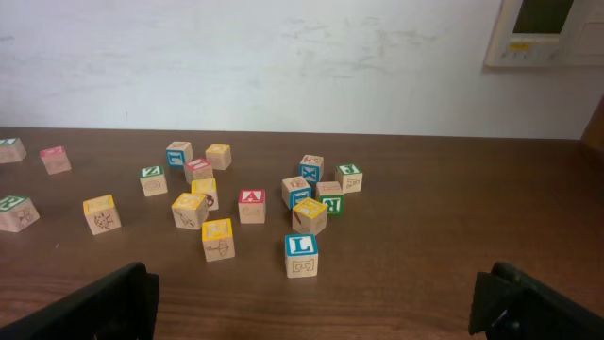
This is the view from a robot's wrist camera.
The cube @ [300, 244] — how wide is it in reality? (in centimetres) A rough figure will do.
3
